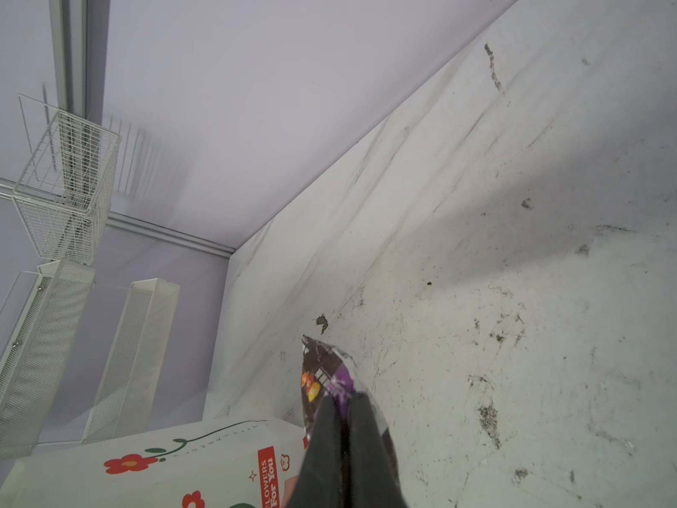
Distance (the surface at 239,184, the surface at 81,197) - 36.6 cm
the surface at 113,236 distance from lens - 77.9 cm
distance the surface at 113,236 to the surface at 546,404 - 96.3 cm
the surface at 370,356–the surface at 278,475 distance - 16.0 cm
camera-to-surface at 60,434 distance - 61.4 cm
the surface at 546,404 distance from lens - 20.2 cm
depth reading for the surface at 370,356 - 34.4 cm
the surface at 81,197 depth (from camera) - 65.6 cm
